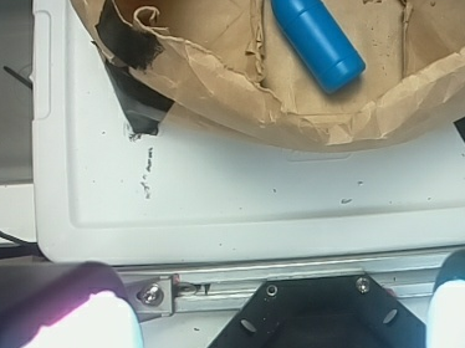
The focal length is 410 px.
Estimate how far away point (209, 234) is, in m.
0.310
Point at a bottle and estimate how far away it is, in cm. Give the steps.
Pixel: (307, 25)
Edges: (283, 30), (322, 3)
Span in pixels = √((322 - 283)² + (30 - 3)²) = 47 px
Physical span ≈ 3.3 cm
Distance = focal length × physical span / span in pixels = 410 × 3.3 / 47 = 28.8 cm
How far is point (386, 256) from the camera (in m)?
0.308
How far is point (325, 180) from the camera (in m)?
0.310
